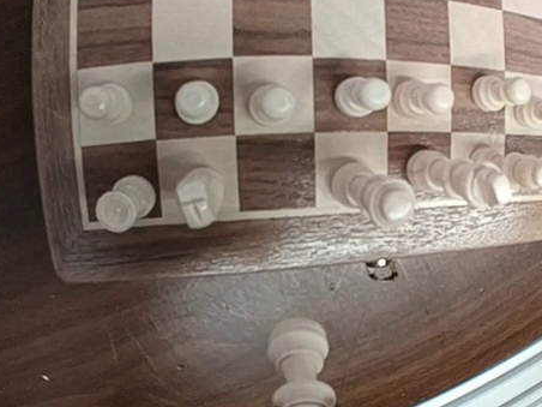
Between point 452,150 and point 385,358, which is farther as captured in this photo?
point 385,358

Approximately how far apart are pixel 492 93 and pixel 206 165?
122 millimetres

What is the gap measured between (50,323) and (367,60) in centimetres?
19.5

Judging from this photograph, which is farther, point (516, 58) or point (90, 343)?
point (90, 343)

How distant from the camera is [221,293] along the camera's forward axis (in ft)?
0.621

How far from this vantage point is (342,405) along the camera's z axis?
0.689 feet

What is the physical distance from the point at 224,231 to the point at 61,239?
2.70 inches

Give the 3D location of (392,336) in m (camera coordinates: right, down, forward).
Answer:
(0.066, 0.073, 0.205)

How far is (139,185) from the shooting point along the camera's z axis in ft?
0.472

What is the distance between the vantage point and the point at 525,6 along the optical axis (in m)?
0.153

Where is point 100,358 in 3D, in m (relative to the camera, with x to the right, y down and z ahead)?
(-0.091, 0.080, 0.189)

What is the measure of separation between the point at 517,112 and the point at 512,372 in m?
0.177

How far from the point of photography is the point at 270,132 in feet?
0.503

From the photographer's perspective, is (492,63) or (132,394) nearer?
(492,63)

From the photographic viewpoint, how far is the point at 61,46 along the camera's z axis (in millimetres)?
137

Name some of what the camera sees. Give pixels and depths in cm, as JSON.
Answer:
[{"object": "board", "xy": [305, 256], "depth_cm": 16.5}, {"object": "counter", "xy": [89, 361], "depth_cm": 18.9}]

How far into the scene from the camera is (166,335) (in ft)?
0.625

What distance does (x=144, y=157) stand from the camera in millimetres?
150
